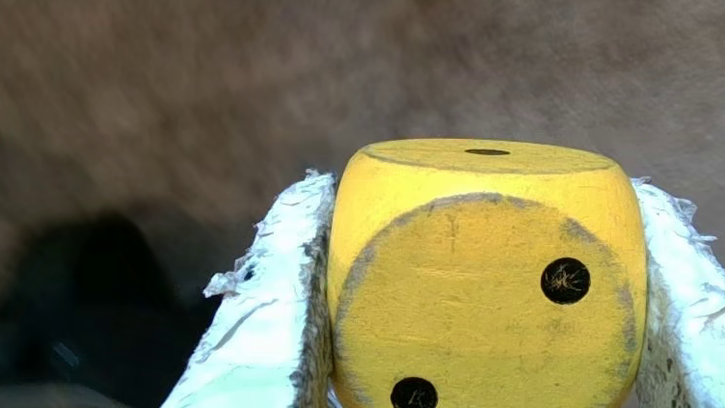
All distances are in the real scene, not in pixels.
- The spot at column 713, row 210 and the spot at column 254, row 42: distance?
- I get 40.8 cm.
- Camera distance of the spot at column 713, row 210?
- Its depth is about 51.3 cm.
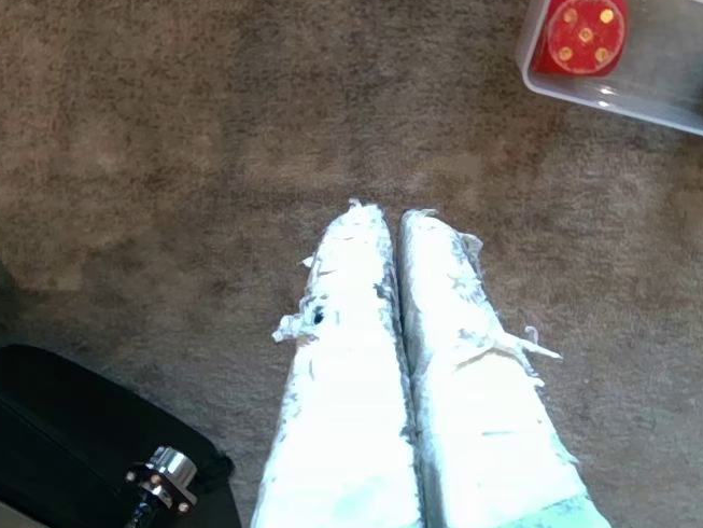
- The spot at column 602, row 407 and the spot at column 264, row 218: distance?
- I get 30.5 cm.
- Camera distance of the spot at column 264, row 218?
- Its depth is about 50.6 cm.
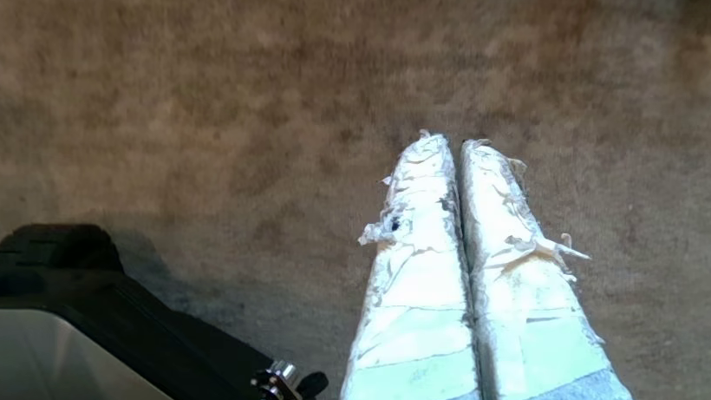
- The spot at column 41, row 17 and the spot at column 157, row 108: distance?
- I get 14.1 cm.
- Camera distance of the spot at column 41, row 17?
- Its depth is about 57.5 cm.
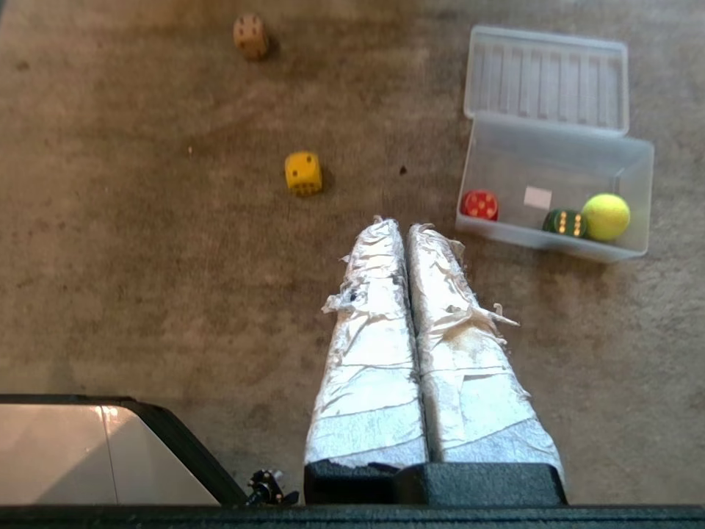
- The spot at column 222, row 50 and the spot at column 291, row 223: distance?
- I get 35.2 cm.
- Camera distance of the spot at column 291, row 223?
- Its depth is about 73.7 cm.
